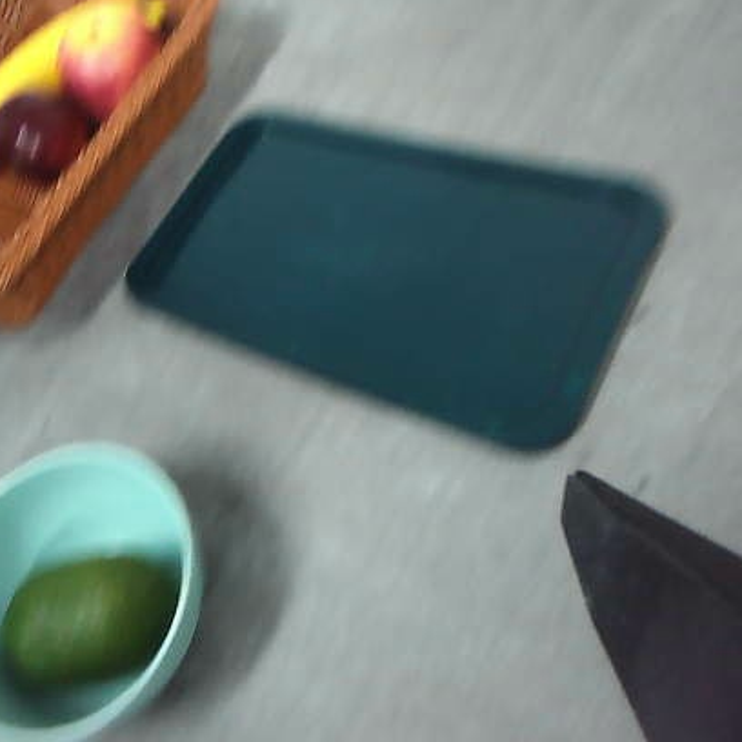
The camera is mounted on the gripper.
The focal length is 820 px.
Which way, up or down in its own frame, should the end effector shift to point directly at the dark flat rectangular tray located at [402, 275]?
You'd move down.
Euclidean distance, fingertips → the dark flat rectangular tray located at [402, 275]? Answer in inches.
12.8 inches away.
